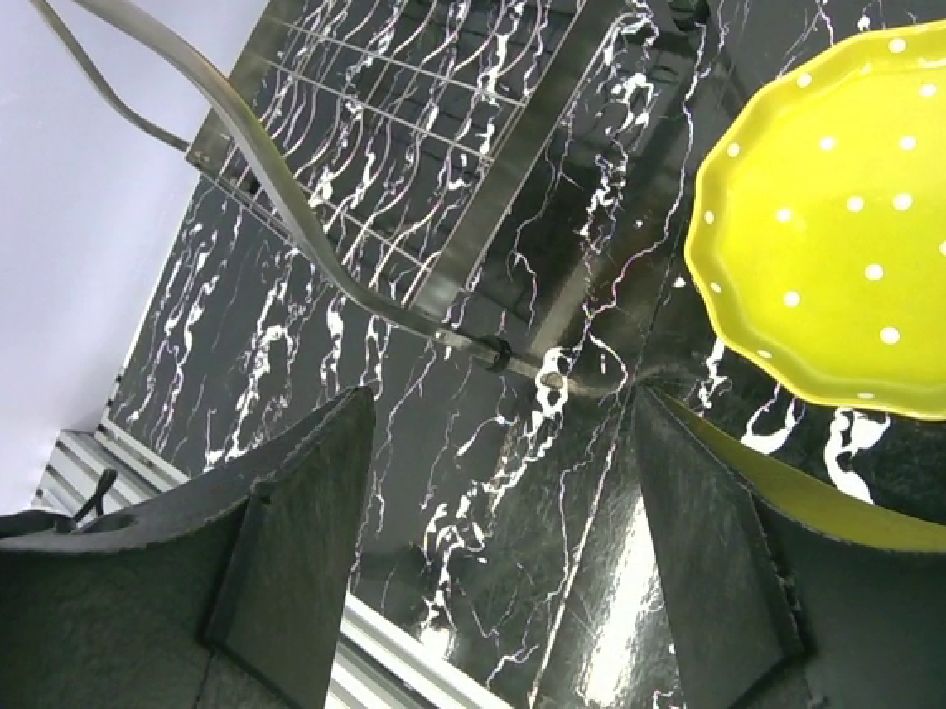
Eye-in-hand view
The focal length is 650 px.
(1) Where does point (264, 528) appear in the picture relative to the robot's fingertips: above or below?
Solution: In the picture, point (264, 528) is below the robot's fingertips.
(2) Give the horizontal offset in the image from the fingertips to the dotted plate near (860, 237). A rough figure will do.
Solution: Best guess: 17cm to the right.
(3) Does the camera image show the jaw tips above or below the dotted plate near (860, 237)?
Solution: The jaw tips appear below the dotted plate near (860, 237) in the camera image.
